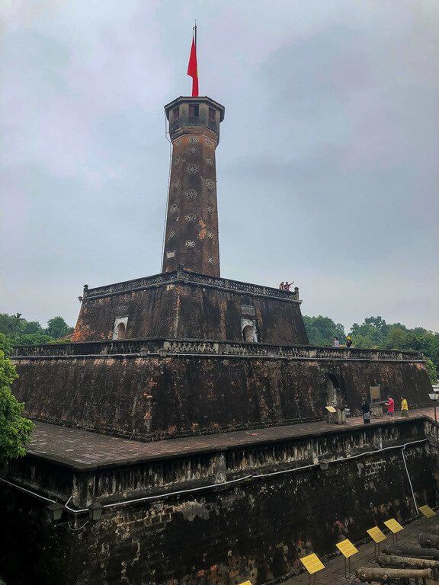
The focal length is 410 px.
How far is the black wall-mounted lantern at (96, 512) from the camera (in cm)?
748.4
